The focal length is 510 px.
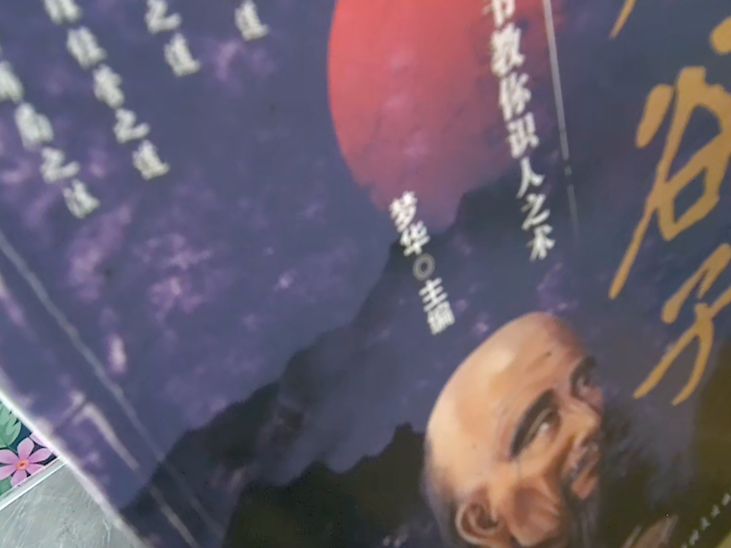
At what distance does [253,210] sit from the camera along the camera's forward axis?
61 mm

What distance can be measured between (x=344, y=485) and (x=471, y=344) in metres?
0.029

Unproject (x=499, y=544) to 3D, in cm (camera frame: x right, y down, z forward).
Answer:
(2.6, 5.0, 9.9)

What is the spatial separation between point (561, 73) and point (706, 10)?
0.096 feet

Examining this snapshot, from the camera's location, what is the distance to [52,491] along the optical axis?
1.617 ft

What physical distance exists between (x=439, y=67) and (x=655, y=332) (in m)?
0.074

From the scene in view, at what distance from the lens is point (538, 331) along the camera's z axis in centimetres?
9.2

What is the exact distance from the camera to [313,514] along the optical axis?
7.4 centimetres

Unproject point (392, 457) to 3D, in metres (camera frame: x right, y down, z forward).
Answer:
(0.004, 0.028, 0.080)

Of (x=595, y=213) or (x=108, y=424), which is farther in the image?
(x=595, y=213)

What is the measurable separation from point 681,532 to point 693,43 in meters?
0.119

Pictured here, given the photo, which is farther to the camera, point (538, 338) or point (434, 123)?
point (538, 338)

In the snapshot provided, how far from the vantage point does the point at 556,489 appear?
105mm

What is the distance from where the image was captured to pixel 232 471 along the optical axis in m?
0.065

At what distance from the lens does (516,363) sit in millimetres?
91

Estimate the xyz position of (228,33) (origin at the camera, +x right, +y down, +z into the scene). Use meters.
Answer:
(-0.015, -0.024, 0.056)

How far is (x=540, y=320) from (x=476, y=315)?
0.58 inches

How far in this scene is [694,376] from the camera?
12.4 centimetres

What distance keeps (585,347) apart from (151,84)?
0.277 ft

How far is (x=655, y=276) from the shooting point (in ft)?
0.344

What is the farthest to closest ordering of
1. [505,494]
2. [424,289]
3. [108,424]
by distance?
[505,494] > [424,289] > [108,424]

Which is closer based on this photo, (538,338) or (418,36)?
(418,36)

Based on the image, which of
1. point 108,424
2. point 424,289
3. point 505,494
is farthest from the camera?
point 505,494
